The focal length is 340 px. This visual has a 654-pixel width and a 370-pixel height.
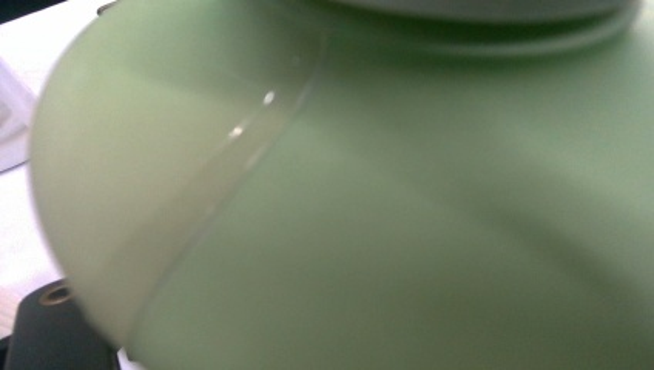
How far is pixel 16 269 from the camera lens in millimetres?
212

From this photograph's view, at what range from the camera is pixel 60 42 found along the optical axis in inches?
15.37

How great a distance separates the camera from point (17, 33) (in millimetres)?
401

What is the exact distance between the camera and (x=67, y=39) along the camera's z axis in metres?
0.39

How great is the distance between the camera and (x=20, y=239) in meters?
0.23

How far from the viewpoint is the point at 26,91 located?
255 mm

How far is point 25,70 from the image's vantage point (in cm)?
35.3

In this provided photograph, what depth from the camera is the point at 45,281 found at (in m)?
0.21

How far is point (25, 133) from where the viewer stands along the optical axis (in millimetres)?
256
